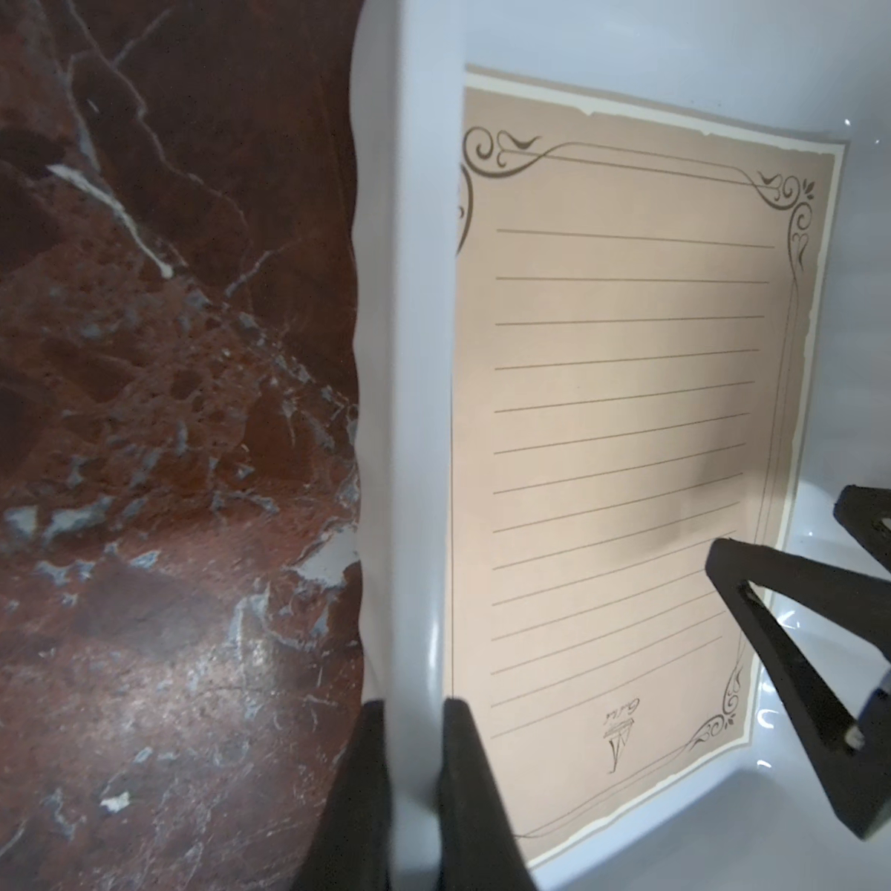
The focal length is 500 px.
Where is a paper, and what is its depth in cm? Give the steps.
Location: (644, 230)
Edge pixels: (550, 852), (655, 109)
Size in pixels = √((655 − 550)² + (852 − 109)²) = 750 px
Actual size ≈ 25.0 cm
Distance from the camera = focal length × actual size ÷ size in pixels = 500 × 25.0 ÷ 750 = 16.7 cm
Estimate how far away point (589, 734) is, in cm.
19.3
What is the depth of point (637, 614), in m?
0.191
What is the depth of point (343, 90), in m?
0.118
